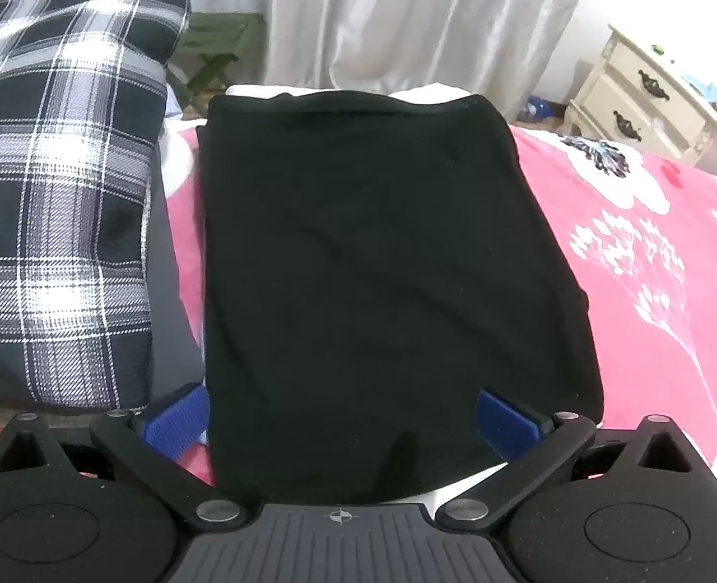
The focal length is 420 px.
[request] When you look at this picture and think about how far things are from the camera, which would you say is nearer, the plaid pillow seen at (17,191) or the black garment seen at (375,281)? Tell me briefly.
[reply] Closer: the plaid pillow
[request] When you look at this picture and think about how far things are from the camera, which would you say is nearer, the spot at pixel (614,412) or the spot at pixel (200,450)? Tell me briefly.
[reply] Closer: the spot at pixel (200,450)
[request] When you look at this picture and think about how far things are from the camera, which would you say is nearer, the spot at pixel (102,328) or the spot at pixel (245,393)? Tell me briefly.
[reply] Closer: the spot at pixel (102,328)
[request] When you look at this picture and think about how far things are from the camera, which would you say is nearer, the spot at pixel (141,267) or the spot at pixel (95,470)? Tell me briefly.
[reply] Closer: the spot at pixel (95,470)
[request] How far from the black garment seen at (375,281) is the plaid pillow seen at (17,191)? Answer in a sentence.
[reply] It comes to 18.1 centimeters.
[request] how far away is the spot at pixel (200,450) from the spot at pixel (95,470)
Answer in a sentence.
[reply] They're about 11.8 centimeters apart.
